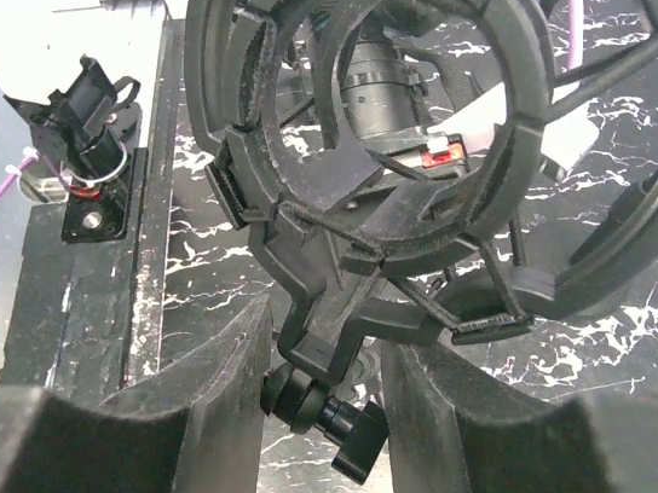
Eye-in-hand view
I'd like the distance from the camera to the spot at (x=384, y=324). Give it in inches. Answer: 4.3
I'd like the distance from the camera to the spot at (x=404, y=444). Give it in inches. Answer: 4.0
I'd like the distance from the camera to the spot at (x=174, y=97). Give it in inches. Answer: 24.1
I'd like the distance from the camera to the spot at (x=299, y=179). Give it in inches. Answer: 4.3
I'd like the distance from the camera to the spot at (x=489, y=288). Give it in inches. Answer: 3.8
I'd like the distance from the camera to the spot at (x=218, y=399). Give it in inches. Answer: 3.1
